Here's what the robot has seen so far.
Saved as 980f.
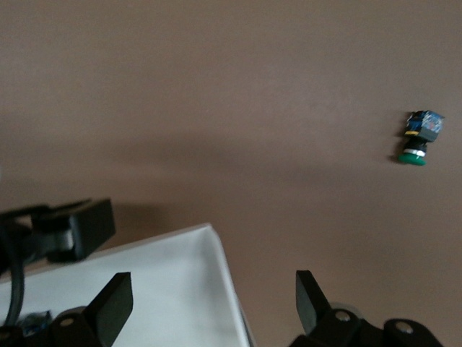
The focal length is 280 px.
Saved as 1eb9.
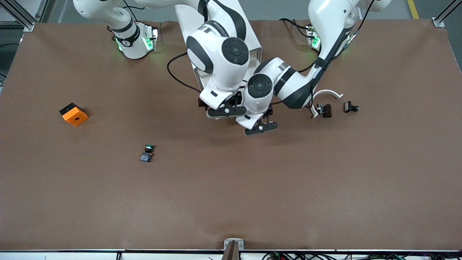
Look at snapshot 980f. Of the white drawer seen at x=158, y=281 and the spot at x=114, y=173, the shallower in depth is the white drawer seen at x=158, y=281.
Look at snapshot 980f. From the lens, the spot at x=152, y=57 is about 347 mm away.
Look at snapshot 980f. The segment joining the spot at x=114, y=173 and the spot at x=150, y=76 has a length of 133 mm.
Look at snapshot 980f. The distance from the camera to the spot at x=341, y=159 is 422 mm.
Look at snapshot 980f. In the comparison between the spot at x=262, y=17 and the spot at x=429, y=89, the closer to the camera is the spot at x=262, y=17.
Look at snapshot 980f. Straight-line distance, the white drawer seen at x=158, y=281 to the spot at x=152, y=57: 265 mm.
